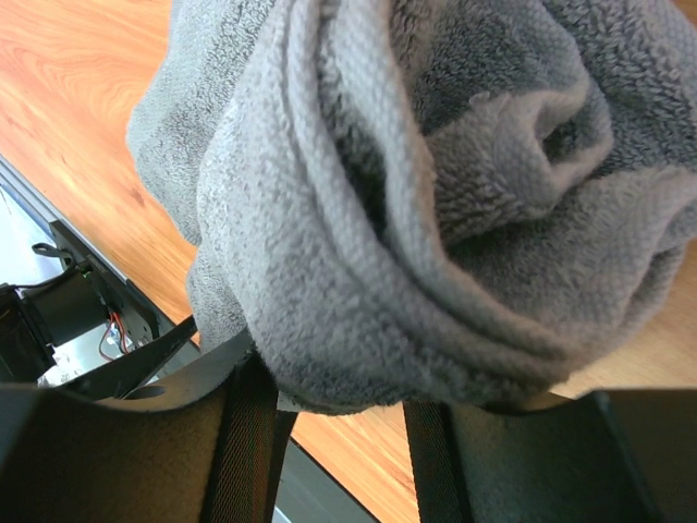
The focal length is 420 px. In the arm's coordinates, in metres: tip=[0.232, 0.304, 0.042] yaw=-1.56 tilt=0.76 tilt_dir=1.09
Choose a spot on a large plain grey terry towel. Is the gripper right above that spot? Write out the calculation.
Large plain grey terry towel: pixel (433, 195)
Spot straight below the gripper: (390, 280)
Gap right in the image ≈ 0.044 m
Gap up in the image ≈ 0.065 m
Image right, in the arm's axes = (cos(yaw), sin(yaw)) = (cos(-1.56), sin(-1.56)) = (0.011, -1.000)
Image up, in the arm's axes = (-sin(yaw), cos(yaw)) = (1.000, 0.011)
Move = gap right × image right + gap up × image up = 0.044 × (0.011, -1.000) + 0.065 × (1.000, 0.011) = (0.065, -0.043) m
New position = tip + move = (0.232, 0.304) + (0.065, -0.043) = (0.297, 0.261) m
Length of the move = √(0.065² + (-0.043)²) = 0.078 m
Lined up (within 0.02 m)? 0.078 ≥ 0.02, so no
